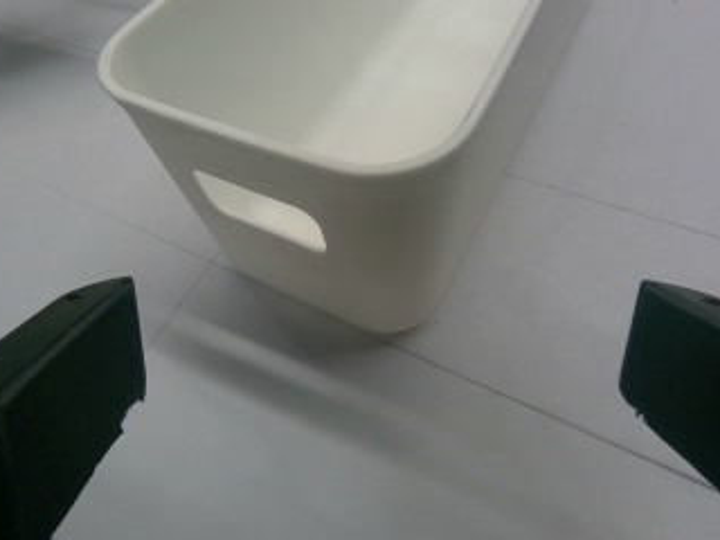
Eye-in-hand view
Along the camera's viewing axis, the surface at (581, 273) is 0.189 meters out.
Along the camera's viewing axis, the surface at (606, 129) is 0.226 meters out.
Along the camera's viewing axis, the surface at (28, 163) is 0.243 meters out.
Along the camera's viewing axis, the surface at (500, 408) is 0.165 meters out.
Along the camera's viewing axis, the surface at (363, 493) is 0.154 meters out.
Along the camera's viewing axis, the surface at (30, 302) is 0.199 meters out.
